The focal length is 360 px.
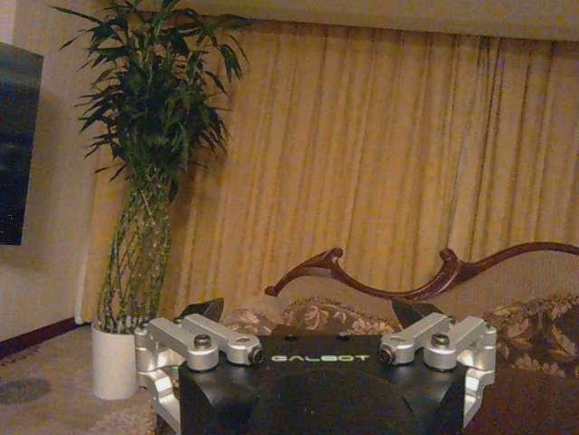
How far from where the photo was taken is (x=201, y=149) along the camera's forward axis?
2476 millimetres

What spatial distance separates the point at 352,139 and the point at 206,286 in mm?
1418

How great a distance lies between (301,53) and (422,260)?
1.605m

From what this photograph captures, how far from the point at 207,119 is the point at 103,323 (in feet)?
3.850

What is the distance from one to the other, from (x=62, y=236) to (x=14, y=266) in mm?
371

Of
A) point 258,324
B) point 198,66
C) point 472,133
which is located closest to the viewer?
point 258,324

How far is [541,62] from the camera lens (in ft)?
7.385

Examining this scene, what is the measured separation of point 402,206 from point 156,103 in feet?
5.201

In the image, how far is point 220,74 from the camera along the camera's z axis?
8.150 feet

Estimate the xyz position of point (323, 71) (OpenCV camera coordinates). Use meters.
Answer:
(0.217, -1.014, 2.401)

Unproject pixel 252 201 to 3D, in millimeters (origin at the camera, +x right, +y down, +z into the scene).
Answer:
(-266, -135, 2462)

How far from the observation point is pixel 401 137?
2.335 meters

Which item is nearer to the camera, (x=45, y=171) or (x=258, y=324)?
(x=258, y=324)

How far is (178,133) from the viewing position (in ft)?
5.888

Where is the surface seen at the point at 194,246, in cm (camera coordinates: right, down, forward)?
(-68.1, 18.0, 249.0)

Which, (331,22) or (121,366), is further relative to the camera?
(331,22)

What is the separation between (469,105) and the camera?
2.285m

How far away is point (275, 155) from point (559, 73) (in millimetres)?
1878

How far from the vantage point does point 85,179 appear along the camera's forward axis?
97.94 inches

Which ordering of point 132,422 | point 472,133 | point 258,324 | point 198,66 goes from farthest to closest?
point 472,133 → point 198,66 → point 132,422 → point 258,324

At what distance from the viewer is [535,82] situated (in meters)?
2.252

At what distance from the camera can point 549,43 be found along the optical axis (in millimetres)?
2250

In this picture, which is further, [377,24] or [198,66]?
[377,24]
